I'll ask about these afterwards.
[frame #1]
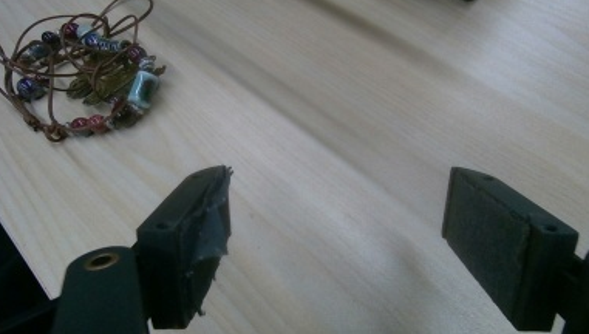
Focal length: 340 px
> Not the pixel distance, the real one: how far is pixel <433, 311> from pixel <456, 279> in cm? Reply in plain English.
Estimated: 1.4 centimetres.
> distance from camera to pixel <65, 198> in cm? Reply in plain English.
The depth is 13.9 centimetres.
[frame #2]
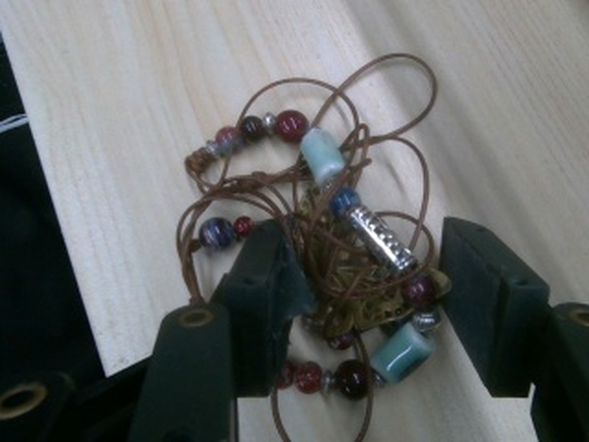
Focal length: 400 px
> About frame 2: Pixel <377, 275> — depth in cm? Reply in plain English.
I'd estimate 9.9 centimetres.
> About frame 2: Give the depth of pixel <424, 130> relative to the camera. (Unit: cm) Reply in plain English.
It's roughly 11.6 centimetres from the lens.
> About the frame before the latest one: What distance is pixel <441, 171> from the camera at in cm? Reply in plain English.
Roughly 13.5 centimetres from the viewpoint.
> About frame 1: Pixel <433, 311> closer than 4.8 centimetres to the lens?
No.
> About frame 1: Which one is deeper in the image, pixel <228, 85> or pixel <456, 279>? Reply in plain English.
That would be pixel <228, 85>.
